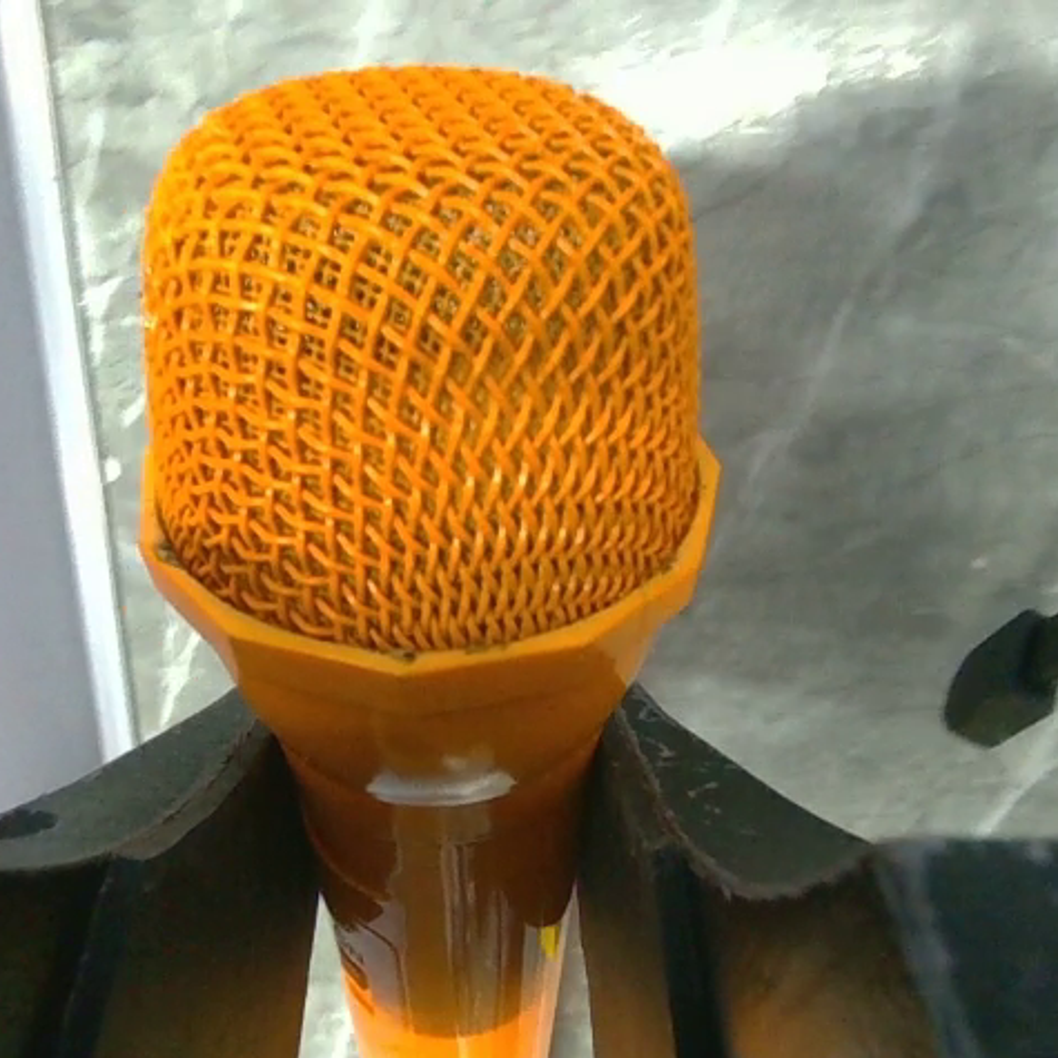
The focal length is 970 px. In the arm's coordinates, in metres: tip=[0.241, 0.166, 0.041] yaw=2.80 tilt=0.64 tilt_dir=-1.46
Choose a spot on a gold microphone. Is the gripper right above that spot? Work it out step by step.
Gold microphone: at (433, 477)
Spot straight below the gripper: (523, 580)
Error right in the picture ≈ 0.020 m (as if seen from straight overhead; perspective puts the point's pixel left of the landing spot)
Error up in the picture ≈ 0.044 m
Picture right, in the arm's axes = (cos(yaw), sin(yaw)) = (cos(2.80), sin(2.80)) = (-0.942, 0.335)
Picture up, in the arm's axes = (-sin(yaw), cos(yaw)) = (-0.335, -0.942)
Move = error right * picture right + error up * picture up = 0.020 * (-0.942, 0.335) + 0.044 * (-0.335, -0.942) = (-0.034, -0.035) m
Goal = tip + move = (0.241, 0.166) + (-0.034, -0.035) = (0.207, 0.131) m
Length of the move = sqrt((-0.034)^2 + (-0.035)^2) = 0.049 m
Lined up (within 0.02 m)? 0.049 >= 0.02, so no
